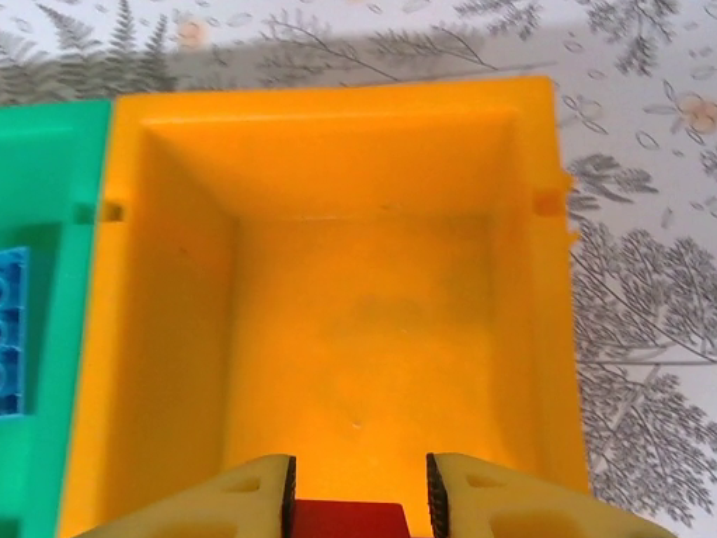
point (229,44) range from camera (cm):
24.8
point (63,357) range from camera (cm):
14.1
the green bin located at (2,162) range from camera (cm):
17.1
